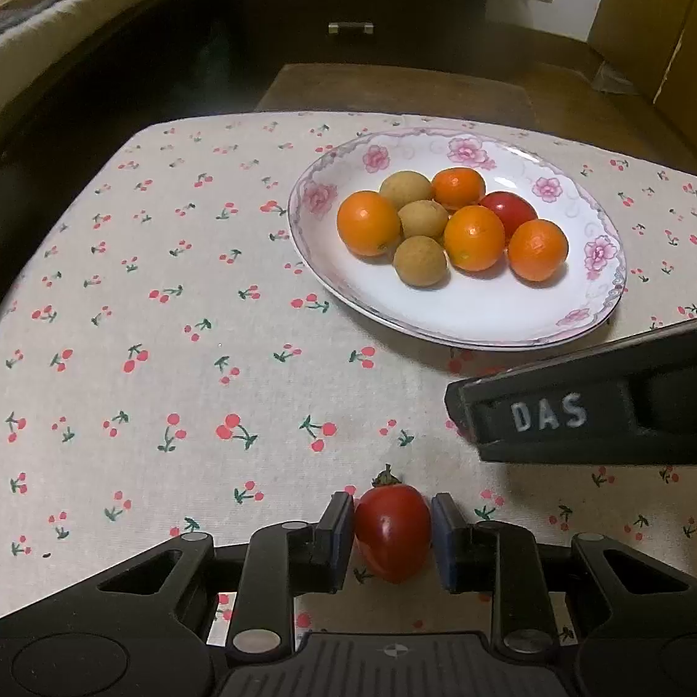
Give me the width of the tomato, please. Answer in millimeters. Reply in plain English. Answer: Close to 30 millimeters.
